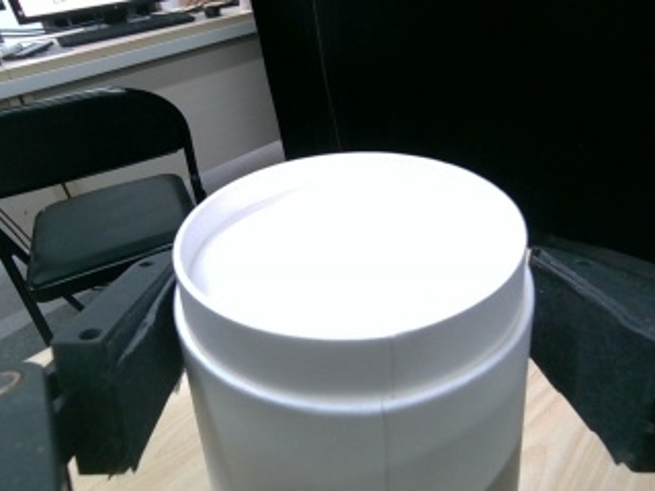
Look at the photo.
### Which object has the greater depth, the spot at pixel column 479, row 395 or the spot at pixel column 187, row 150? Answer in a sentence.
As for the spot at pixel column 479, row 395 and the spot at pixel column 187, row 150, the farther away is the spot at pixel column 187, row 150.

### Camera distance of the spot at pixel column 516, row 105? Answer in a sentence.
From where the picture was taken, the spot at pixel column 516, row 105 is about 108.0 centimeters away.

### Please give distance of the spot at pixel column 479, row 395 from the spot at pixel column 475, row 144. Answer in a sentence.
The spot at pixel column 479, row 395 and the spot at pixel column 475, row 144 are 123.2 centimeters apart.

### Tell me how far into the scene the spot at pixel column 475, row 144 sits, measured from the camera. Answer in a sentence.
The spot at pixel column 475, row 144 sits 120.3 centimeters from the camera.

### Taking depth into account, what's the distance between the spot at pixel column 7, row 217 and the spot at pixel column 134, row 311? Answer in a sentence.
The spot at pixel column 7, row 217 and the spot at pixel column 134, row 311 are 145.3 centimeters apart.

